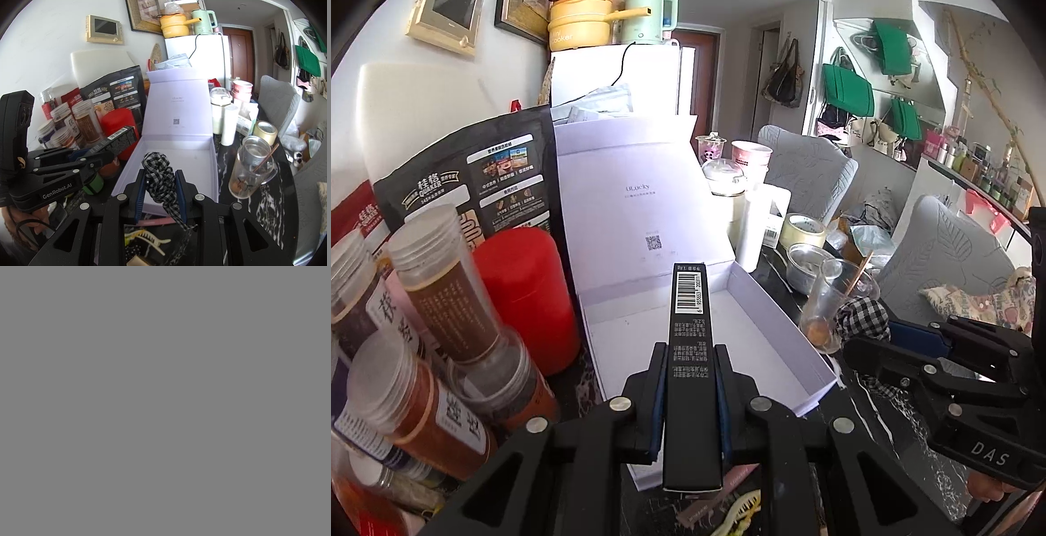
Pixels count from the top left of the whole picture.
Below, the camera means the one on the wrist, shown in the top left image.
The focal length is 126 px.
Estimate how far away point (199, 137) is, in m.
0.355
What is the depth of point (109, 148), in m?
0.164
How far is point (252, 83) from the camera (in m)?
2.637
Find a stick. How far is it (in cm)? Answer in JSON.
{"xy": [267, 156], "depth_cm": 18.9}
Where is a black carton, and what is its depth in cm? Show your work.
Position in the image: (120, 139)
Endpoints: (105, 138), (117, 156)
Apparent size = √((117 - 105)² + (156 - 138)²) = 22 px
True size ≈ 3.1 cm
Depth = focal length · true size / apparent size = 126 · 3.1 / 22 = 17.8 cm
